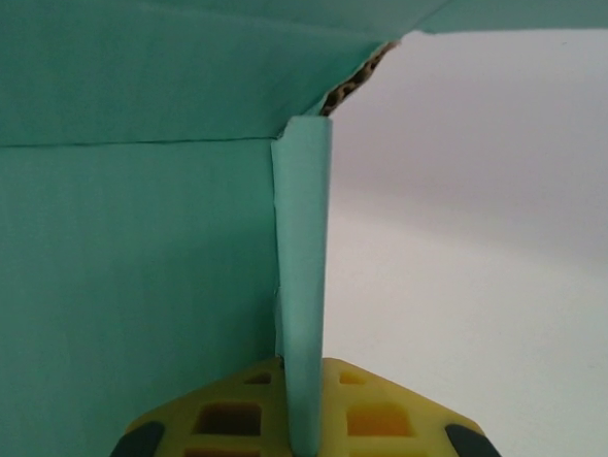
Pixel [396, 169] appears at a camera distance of 32.2 centimeters.
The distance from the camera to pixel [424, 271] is 28.4 centimeters.
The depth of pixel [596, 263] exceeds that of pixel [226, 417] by 16.9 centimeters.
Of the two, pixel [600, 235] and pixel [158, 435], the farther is pixel [600, 235].
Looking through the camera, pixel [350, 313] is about 29.5 centimeters away.
